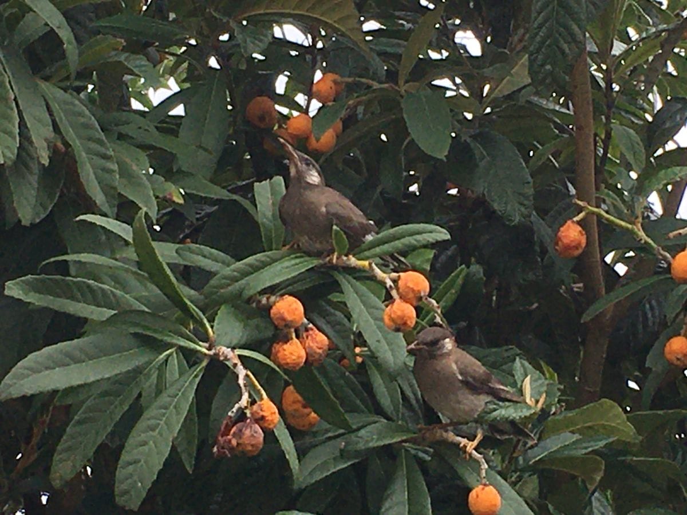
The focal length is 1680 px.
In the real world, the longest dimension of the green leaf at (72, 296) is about 0.16 metres.
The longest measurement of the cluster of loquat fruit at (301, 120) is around 0.13 metres.
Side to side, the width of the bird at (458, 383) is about 0.08 metres.
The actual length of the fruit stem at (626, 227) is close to 0.15 metres.
